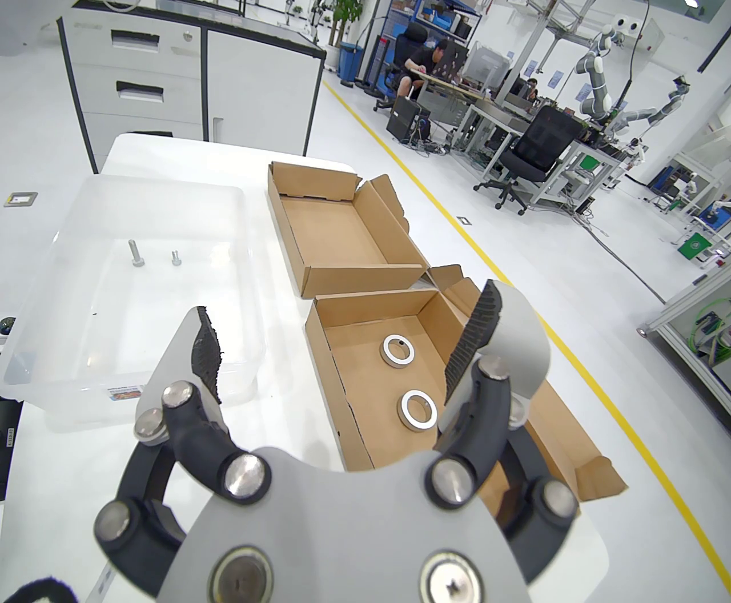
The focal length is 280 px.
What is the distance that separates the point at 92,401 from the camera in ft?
0.766

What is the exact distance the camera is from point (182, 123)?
893mm

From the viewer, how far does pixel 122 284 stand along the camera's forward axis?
35.8cm

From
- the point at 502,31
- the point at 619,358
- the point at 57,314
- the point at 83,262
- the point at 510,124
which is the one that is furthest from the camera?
the point at 502,31

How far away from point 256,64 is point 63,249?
0.869 meters

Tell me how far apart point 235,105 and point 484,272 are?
185.8cm

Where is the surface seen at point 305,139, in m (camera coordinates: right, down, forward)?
(-0.183, -0.606, 1.088)

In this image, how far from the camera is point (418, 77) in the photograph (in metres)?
3.755

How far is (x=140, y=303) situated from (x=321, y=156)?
2.547 meters

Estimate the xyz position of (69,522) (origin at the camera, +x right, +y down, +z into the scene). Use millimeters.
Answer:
(-229, 190, 202)

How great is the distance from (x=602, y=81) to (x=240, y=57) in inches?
150.97

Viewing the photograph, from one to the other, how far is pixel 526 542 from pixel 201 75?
1.162 meters

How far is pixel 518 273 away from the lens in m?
2.202

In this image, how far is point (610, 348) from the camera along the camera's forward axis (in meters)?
1.891

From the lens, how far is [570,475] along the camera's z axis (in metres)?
0.403

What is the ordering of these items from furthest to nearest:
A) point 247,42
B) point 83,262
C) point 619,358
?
point 619,358 → point 247,42 → point 83,262

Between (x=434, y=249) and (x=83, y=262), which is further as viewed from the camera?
(x=434, y=249)

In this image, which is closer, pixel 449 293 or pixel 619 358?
pixel 449 293

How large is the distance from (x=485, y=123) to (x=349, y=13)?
2715 mm

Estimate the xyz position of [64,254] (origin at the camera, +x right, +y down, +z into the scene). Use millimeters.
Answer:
(-321, -41, 297)

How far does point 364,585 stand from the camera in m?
0.044

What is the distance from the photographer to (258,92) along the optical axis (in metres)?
0.905

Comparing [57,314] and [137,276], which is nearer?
[57,314]
